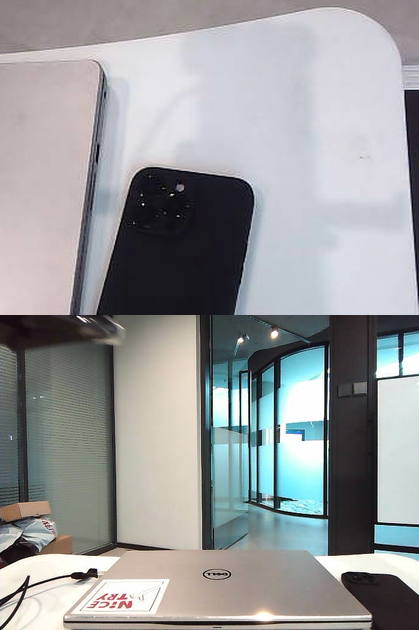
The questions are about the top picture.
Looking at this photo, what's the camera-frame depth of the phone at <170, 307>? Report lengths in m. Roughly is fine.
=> 0.31 m
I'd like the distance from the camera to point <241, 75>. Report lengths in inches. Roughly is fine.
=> 15 in
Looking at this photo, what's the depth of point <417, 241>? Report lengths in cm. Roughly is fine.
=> 50 cm
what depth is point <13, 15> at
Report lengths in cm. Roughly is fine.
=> 135 cm
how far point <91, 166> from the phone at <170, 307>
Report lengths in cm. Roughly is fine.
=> 11 cm
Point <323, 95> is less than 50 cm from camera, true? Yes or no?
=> Yes
